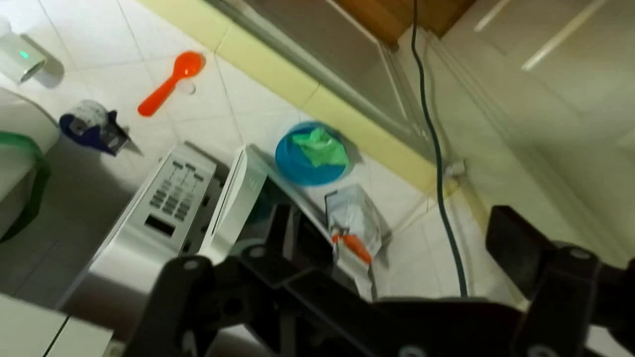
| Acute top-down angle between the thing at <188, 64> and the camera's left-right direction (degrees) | 39° |
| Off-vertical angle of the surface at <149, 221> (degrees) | 2° |
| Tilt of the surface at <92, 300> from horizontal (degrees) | 5° |
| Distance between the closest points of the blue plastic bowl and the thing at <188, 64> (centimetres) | 16.6 centimeters |
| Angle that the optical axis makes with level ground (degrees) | 52° |
